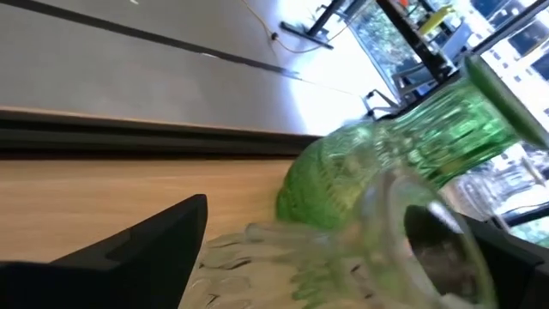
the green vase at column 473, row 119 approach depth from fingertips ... 2.4 centimeters
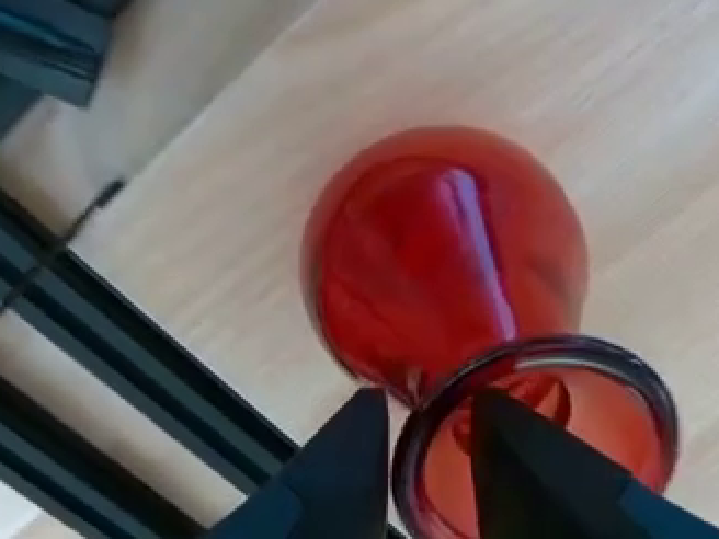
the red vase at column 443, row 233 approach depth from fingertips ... 3.8 centimeters
